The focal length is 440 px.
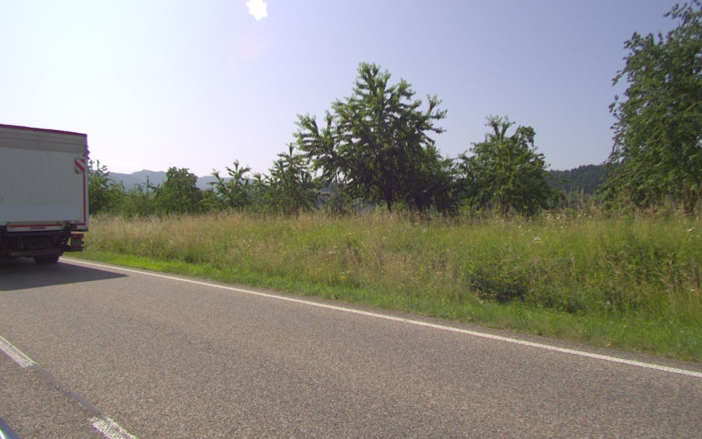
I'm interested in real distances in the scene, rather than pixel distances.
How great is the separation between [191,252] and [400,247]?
7748 millimetres

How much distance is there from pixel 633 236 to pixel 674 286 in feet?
3.99

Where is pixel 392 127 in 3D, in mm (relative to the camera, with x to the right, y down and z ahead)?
(2126, -4531, 21935)

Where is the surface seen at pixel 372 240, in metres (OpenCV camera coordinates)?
(0.54, 0.51, 11.10)

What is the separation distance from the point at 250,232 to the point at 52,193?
6.75 meters

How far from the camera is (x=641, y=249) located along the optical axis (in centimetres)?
782

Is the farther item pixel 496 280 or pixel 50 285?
pixel 50 285

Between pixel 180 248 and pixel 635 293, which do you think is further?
pixel 180 248

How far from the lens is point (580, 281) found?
7431mm

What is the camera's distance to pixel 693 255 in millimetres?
7066

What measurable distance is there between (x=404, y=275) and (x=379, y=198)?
1463 cm

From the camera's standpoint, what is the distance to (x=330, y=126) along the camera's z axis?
20.5 metres

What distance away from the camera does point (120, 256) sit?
1446 cm

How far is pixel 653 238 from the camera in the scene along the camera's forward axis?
8.04 m

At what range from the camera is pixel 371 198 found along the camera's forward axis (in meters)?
22.7

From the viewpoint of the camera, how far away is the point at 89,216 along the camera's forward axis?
36.0 ft

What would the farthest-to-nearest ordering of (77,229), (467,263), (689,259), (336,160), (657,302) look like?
(336,160)
(77,229)
(467,263)
(689,259)
(657,302)

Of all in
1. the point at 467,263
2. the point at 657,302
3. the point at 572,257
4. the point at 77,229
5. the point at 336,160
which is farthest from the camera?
the point at 336,160

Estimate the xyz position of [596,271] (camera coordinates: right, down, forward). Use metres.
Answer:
(4.26, 0.87, 7.66)

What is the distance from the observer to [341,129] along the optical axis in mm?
19055

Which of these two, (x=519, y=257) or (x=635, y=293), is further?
(x=519, y=257)

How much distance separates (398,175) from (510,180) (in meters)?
7.08

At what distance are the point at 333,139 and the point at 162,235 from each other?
8208 mm
